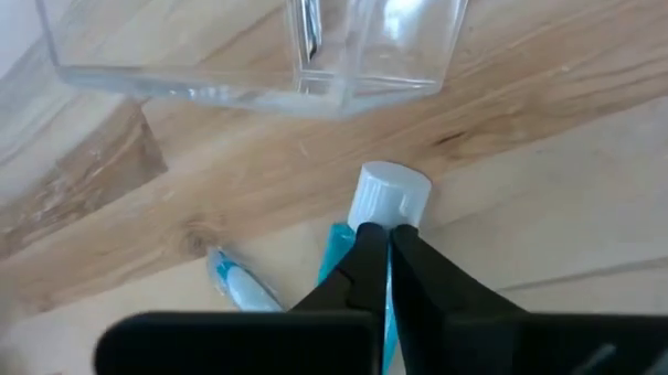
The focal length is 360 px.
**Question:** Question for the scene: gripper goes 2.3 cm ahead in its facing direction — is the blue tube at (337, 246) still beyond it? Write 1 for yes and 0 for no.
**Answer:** 0

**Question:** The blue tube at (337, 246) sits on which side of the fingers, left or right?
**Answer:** left

